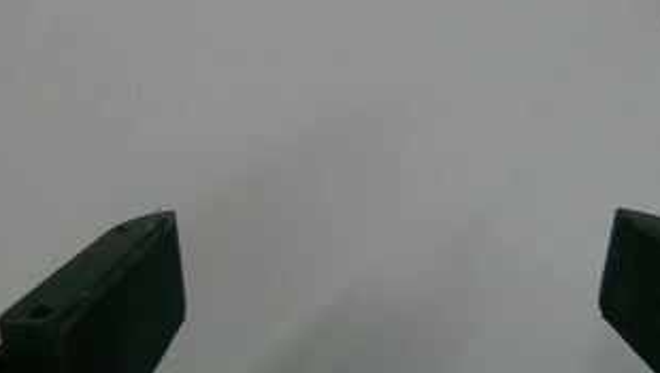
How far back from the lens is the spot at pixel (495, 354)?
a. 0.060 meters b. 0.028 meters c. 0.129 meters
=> c
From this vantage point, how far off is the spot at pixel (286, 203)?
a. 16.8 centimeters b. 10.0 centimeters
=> a
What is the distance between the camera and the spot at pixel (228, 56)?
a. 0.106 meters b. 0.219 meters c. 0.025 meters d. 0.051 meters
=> b
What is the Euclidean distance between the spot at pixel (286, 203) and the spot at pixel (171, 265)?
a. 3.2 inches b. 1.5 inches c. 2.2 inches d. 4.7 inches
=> a
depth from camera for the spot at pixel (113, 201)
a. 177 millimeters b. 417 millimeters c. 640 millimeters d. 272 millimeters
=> a
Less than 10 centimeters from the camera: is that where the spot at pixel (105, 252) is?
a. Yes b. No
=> a
